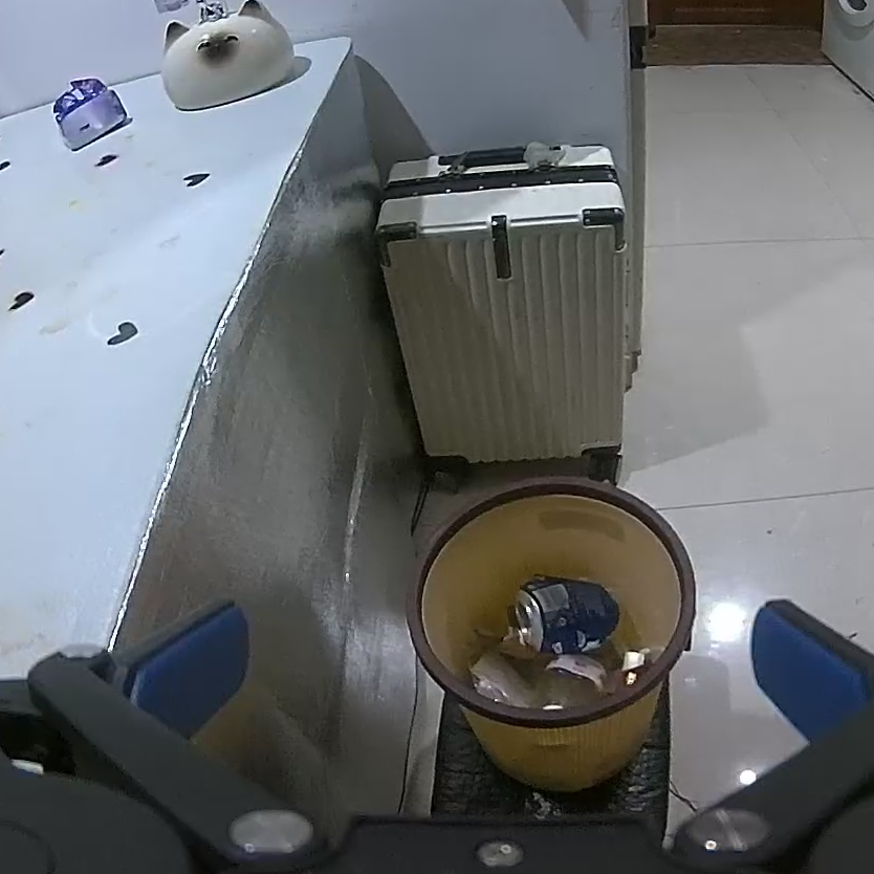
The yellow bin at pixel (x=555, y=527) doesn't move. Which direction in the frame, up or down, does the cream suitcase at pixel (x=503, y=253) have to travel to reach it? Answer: down
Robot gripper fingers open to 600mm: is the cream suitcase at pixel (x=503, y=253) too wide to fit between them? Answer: No
